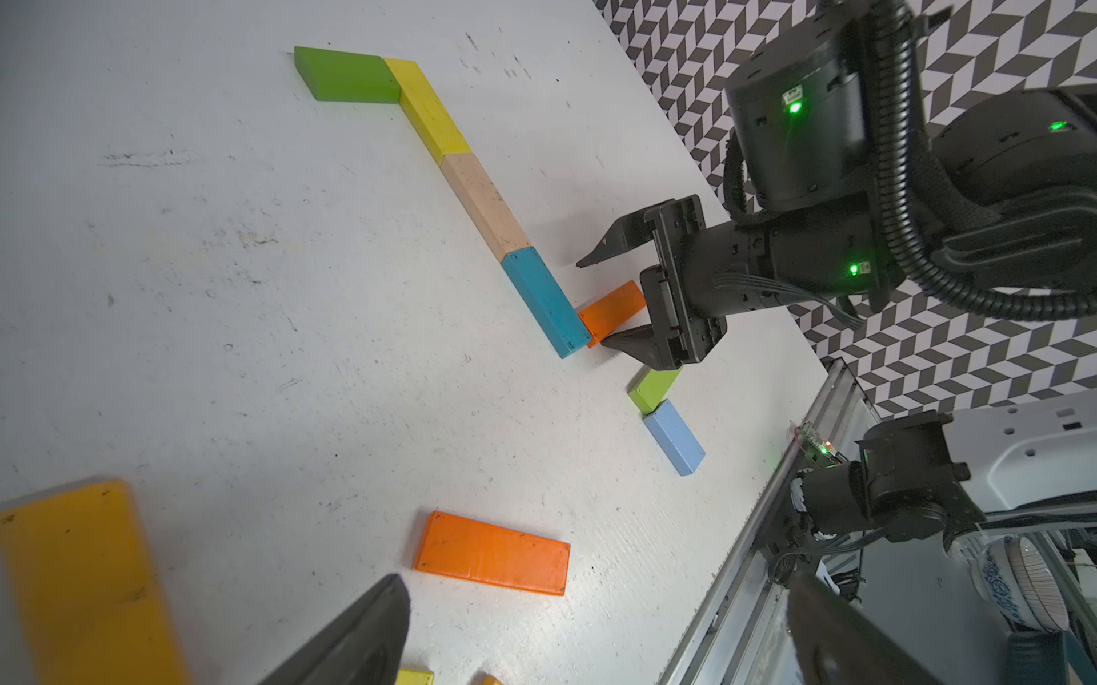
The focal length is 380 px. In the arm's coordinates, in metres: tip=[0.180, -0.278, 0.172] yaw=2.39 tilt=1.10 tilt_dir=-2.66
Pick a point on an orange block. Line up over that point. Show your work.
Orange block: at (470, 550)
Spot straight below the gripper: (426, 593)
Gap right in the image: about 0.018 m
Gap up in the image: about 0.019 m
Image right, in the arm's axes = (cos(yaw), sin(yaw)) = (cos(2.39), sin(2.39)) = (-0.731, 0.683)
Image up, in the arm's axes = (-sin(yaw), cos(yaw)) = (-0.683, -0.731)
Move = gap right * image right + gap up * image up = 0.018 * (-0.731, 0.683) + 0.019 * (-0.683, -0.731) = (-0.026, -0.002) m
Target = tip + move = (0.180, -0.278) + (-0.026, -0.002) = (0.154, -0.280) m
Distance to move = sqrt((-0.026)^2 + (-0.002)^2) = 0.026 m
Lined up before moving (within 0.02 m)? 0.026 >= 0.02, so no
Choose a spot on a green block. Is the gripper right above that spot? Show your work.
Green block: at (344, 77)
Spot straight below the gripper: (426, 593)
Gap right in the image: about -0.125 m
Gap up in the image: about 0.309 m
Image right, in the arm's axes = (cos(yaw), sin(yaw)) = (cos(2.39), sin(2.39)) = (-0.731, 0.683)
Image up, in the arm's axes = (-sin(yaw), cos(yaw)) = (-0.683, -0.731)
Move = gap right * image right + gap up * image up = -0.125 * (-0.731, 0.683) + 0.309 * (-0.683, -0.731) = (-0.120, -0.311) m
Target = tip + move = (0.180, -0.278) + (-0.120, -0.311) = (0.060, -0.589) m
Distance to move = sqrt((-0.120)^2 + (-0.311)^2) = 0.333 m
Lined up (within 0.02 m)? 0.333 >= 0.02, so no
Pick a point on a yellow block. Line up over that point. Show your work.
Yellow block: at (432, 122)
Spot straight below the gripper: (426, 593)
Gap right in the image: about -0.062 m
Gap up in the image: about 0.317 m
Image right, in the arm's axes = (cos(yaw), sin(yaw)) = (cos(2.39), sin(2.39)) = (-0.731, 0.683)
Image up, in the arm's axes = (-sin(yaw), cos(yaw)) = (-0.683, -0.731)
Move = gap right * image right + gap up * image up = -0.062 * (-0.731, 0.683) + 0.317 * (-0.683, -0.731) = (-0.171, -0.274) m
Target = tip + move = (0.180, -0.278) + (-0.171, -0.274) = (0.009, -0.552) m
Distance to move = sqrt((-0.171)^2 + (-0.274)^2) = 0.323 m
Lined up before moving (within 0.02 m)? 0.323 >= 0.02, so no
